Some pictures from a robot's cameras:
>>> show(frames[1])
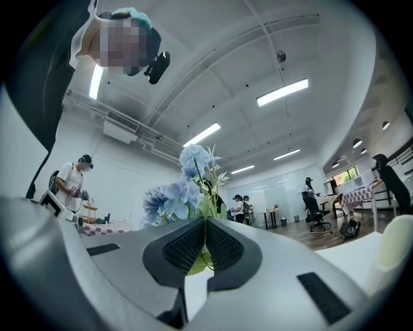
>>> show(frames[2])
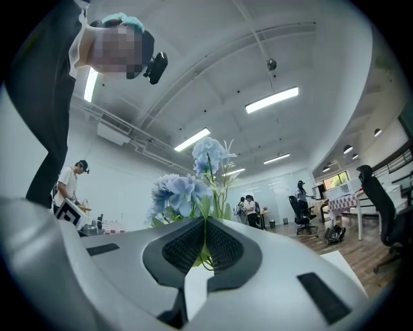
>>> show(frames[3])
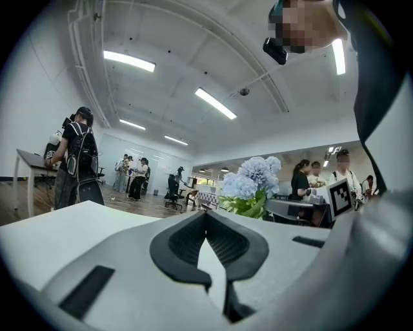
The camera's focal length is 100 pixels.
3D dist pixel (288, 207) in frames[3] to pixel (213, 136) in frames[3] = 542cm.
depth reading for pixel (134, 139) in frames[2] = 251cm.
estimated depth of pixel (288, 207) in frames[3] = 13cm.
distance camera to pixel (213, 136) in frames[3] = 530cm.
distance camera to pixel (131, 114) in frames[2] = 223cm.
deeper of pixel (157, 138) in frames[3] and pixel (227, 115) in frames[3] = Pixel (157, 138) in frames[3].
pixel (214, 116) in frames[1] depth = 287cm.
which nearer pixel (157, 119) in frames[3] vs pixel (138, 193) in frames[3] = Pixel (138, 193) in frames[3].
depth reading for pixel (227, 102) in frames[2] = 245cm.
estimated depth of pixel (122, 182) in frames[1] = 235cm.
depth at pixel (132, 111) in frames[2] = 215cm.
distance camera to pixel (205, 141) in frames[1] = 401cm.
